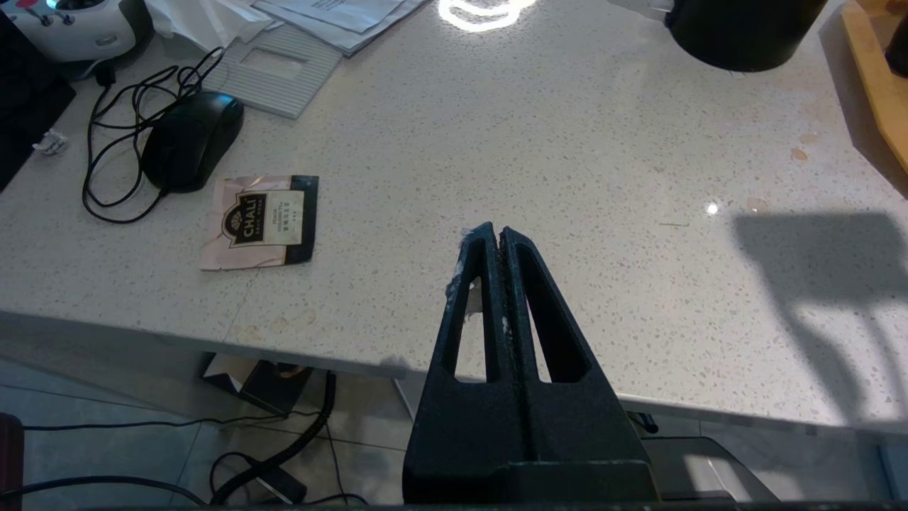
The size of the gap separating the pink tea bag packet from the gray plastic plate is 7.9 centimeters.
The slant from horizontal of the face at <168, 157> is 19 deg.
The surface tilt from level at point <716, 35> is 84 deg.
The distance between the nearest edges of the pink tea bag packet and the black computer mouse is 1.1 centimeters.
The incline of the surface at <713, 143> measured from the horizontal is 0 deg.
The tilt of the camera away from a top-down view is 29 deg.
